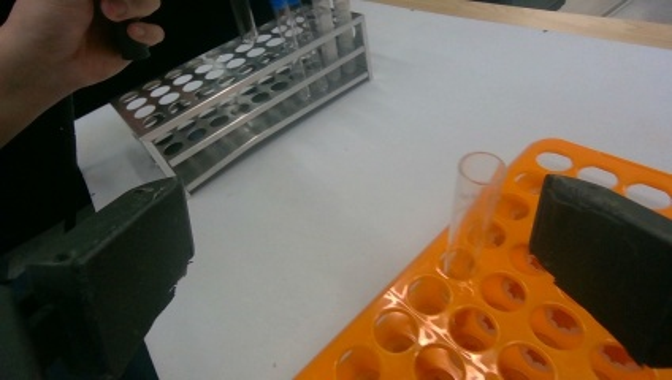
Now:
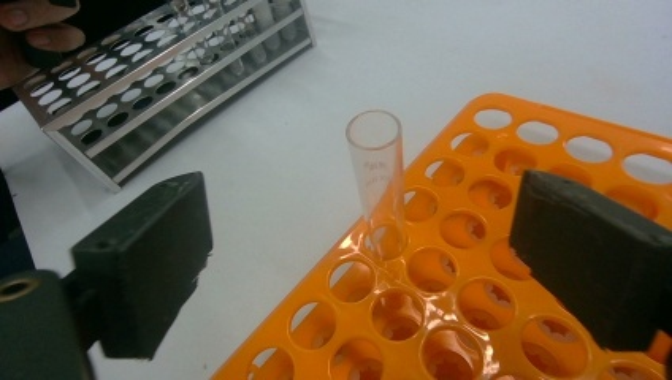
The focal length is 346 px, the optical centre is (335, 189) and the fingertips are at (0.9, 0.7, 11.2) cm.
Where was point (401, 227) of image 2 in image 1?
[474, 252]
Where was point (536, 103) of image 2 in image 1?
[595, 150]
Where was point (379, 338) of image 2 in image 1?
[455, 347]
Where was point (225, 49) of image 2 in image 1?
[294, 79]
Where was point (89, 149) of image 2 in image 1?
[172, 159]
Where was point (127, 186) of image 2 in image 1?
[196, 194]
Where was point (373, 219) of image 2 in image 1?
[450, 243]
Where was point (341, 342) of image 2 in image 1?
[421, 348]
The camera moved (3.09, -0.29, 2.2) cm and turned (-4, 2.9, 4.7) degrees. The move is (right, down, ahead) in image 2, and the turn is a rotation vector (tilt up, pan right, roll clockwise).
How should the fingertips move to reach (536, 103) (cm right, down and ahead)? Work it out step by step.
In image 1: (595, 150)
Lens distortion: small
With the camera's turn undone = (595, 150) rotated by (4, -2.9, -4.7) degrees = (567, 107)
Shift in x = 567 - 536 = 31 px
Pixels from centre = 567 - 335 = 232 px
Depth = (focal length * move right - pixels from centre * move ahead) / shift = (346 * 3.09 - 232 * 2.2) / 31 = (1069.14 - 510.4) / 31 = 558.74 / 31 = 18.0 cm
Right of the camera = (x - centre x) * depth / focal length = (536 - 335) * 18.0 / 346 = 10.5 cm
Down from the camera = (y - centre y) * depth / focal length = (103 - 189) * 18.0 / 346 = -4.5 cm
Offset = (right, down, depth) - fingertips = (10.5, -4.5, 18.0) - (0.9, 0.7, 11.2) = (9.6, -5.2, 6.8) cm
If I closed now, would that point be between the fingertips? no
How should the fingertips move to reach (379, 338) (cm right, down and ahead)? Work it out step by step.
In image 1: (455, 347)
Lens distortion: small
With the camera's turn undone = (455, 347) rotated by (4, -2.9, -4.7) degrees = (444, 307)
Shift in x = 444 - 379 = 65 px
Pixels from centre = 444 - 335 = 109 px
Depth = (focal length * move right - pixels from centre * move ahead) / shift = (346 * 3.09 - 109 * 2.2) / 65 = (1069.14 - 239.8) / 65 = 829.34 / 65 = 12.8 cm
Right of the camera = (x - centre x) * depth / focal length = (379 - 335) * 12.8 / 346 = 1.6 cm
Down from the camera = (y - centre y) * depth / focal length = (338 - 189) * 12.8 / 346 = 5.5 cm
Offset = (right, down, depth) - fingertips = (1.6, 5.5, 12.8) - (0.9, 0.7, 11.2) = (0.7, 4.8, 1.6) cm
If I closed now, would that point be between the fingertips? no
